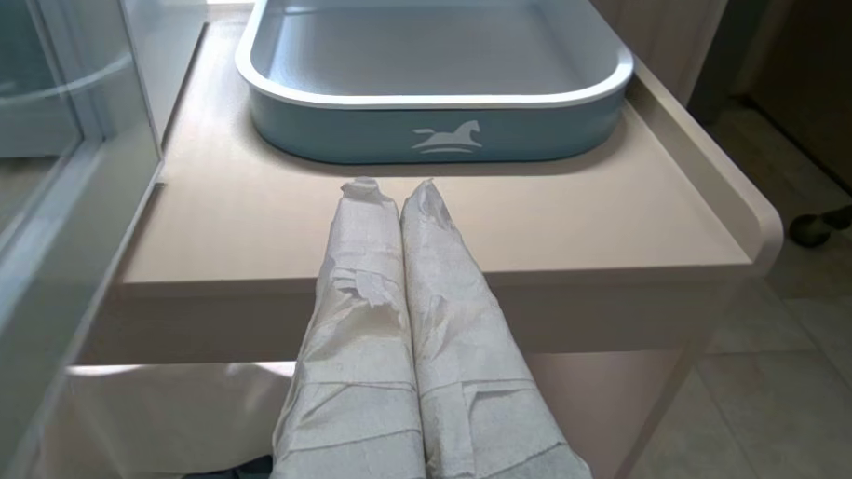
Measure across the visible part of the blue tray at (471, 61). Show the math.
Actual span ≈ 33.9 cm
Opposite edges: (237, 69), (632, 56)
Apparent span = √((632 − 237)² + (69 − 56)²) = 395 px
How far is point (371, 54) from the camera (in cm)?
66.4
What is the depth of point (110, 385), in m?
0.679
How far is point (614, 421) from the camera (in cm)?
62.6
